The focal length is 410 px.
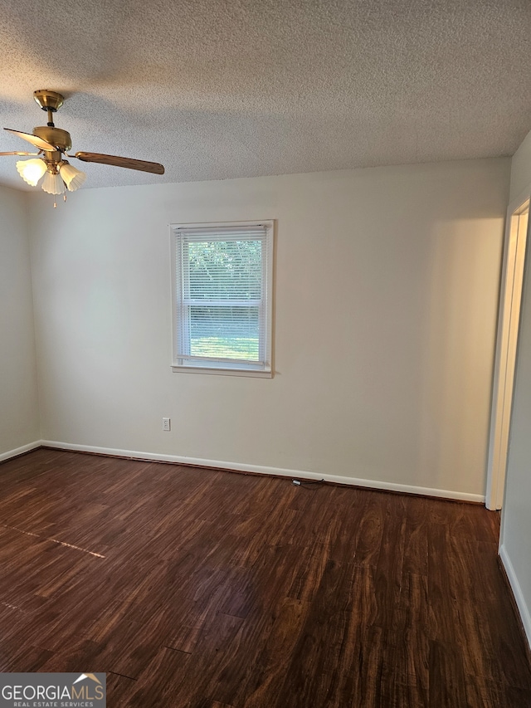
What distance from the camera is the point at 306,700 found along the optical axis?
1.57 m

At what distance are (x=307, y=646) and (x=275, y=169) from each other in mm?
3044

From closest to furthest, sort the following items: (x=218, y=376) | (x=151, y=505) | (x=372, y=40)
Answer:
(x=372, y=40), (x=151, y=505), (x=218, y=376)

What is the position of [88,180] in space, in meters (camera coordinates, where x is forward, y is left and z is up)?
(3.52, 1.52, 1.49)

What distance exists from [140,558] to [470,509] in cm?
234

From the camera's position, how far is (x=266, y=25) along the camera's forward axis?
57.4 inches

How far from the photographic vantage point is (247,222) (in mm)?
3416

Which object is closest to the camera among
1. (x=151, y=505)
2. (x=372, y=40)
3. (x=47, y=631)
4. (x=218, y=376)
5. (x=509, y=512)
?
(x=372, y=40)

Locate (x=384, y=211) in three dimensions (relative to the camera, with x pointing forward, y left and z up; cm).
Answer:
(311, -90, 108)

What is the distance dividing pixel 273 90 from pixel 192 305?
2.04 m

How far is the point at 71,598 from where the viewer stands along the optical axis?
6.84 ft

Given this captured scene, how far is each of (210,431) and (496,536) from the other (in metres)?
2.33

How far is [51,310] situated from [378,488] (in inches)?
137

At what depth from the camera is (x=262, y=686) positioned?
1623mm

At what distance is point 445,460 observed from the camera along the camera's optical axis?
10.5 ft

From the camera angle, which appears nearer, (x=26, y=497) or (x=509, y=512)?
(x=509, y=512)

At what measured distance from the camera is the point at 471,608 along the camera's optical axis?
2045 millimetres

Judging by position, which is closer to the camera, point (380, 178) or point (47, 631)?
point (47, 631)

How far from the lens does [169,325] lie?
375 cm

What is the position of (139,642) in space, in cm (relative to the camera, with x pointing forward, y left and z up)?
(182, 56, -128)

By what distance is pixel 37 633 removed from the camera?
1861mm

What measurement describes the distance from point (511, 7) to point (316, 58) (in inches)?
26.7
